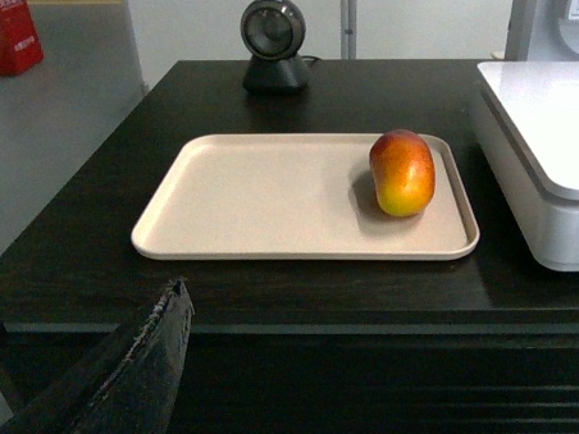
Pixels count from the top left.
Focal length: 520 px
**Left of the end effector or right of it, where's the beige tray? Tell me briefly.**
My answer: left.

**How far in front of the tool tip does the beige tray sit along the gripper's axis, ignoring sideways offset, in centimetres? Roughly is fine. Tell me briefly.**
I'd say 37 centimetres.

